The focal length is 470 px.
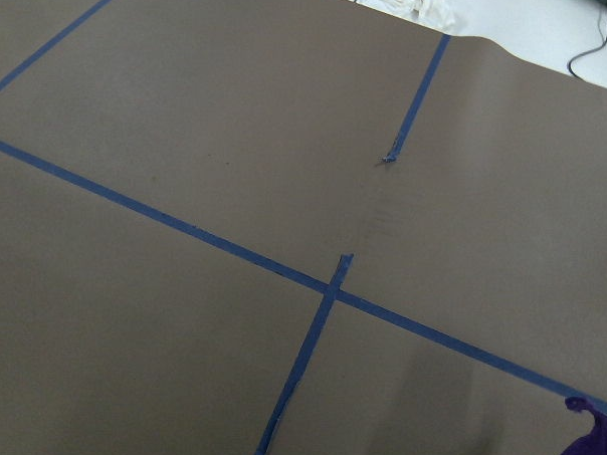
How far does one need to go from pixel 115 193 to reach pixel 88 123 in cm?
9.4

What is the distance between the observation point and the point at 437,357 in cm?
37.6

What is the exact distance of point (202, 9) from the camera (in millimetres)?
585

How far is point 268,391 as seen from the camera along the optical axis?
13.82 inches

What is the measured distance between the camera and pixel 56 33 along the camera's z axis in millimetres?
537

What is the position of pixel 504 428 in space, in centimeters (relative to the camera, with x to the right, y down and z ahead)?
(15.2, 15.2, 35.1)

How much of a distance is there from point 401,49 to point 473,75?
93mm

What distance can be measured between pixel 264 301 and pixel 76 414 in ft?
0.52

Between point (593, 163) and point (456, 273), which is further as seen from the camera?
point (593, 163)

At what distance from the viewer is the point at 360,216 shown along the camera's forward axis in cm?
44.1

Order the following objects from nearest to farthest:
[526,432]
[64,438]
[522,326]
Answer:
[64,438] → [526,432] → [522,326]

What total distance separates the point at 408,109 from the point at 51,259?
38.6 centimetres

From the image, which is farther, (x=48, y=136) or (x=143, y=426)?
(x=48, y=136)

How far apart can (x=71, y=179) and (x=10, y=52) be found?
20.0cm

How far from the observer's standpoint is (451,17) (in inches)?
31.19

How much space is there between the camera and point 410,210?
1.475 feet

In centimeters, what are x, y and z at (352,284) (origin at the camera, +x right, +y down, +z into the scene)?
(4.2, 4.9, 40.3)

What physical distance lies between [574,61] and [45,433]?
0.87m

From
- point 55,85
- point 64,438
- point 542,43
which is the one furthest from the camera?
point 542,43

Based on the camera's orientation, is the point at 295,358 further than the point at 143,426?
Yes

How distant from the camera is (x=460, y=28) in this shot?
0.78 meters

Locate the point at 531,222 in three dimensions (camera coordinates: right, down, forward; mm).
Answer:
(222, -5, 455)

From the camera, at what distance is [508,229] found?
44.8cm
